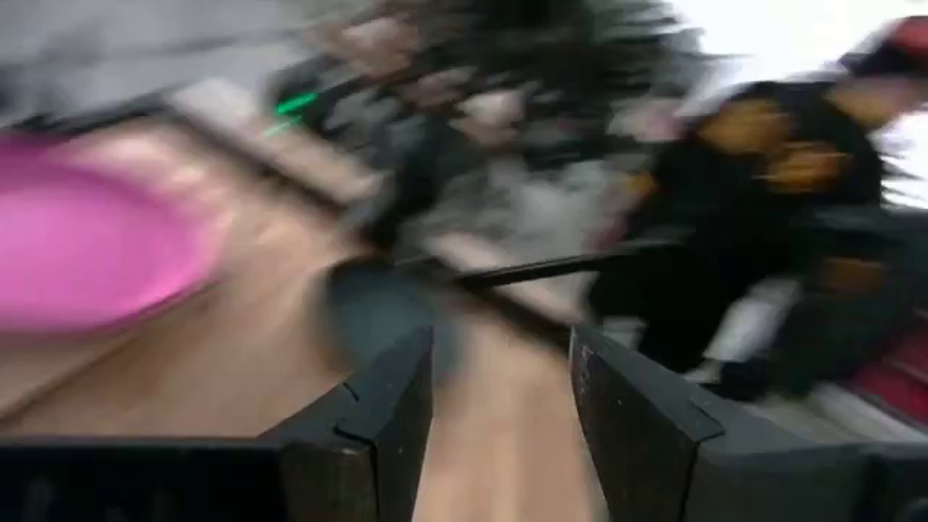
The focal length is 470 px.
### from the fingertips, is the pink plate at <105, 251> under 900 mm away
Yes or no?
yes

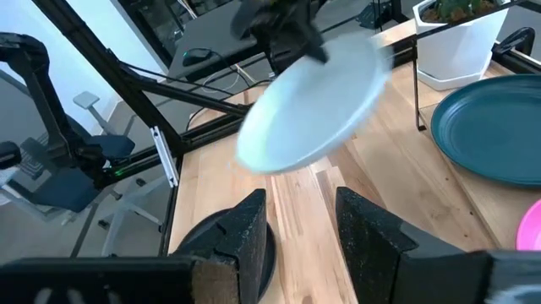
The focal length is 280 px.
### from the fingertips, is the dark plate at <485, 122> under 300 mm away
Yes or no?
no

